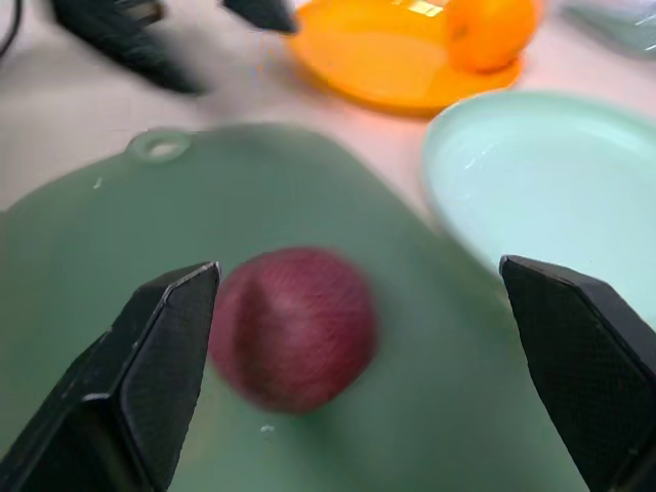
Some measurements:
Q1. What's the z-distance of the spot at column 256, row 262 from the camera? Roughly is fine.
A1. 14 centimeters.

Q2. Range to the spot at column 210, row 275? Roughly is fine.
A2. 9 centimeters.

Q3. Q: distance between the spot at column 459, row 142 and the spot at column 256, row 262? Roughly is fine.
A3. 19 centimeters.

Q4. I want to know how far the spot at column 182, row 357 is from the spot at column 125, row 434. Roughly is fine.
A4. 2 centimeters.

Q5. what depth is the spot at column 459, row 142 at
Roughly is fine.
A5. 27 centimeters.

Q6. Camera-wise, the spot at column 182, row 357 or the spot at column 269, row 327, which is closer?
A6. The spot at column 182, row 357.

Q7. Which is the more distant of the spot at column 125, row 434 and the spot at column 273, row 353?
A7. The spot at column 273, row 353.

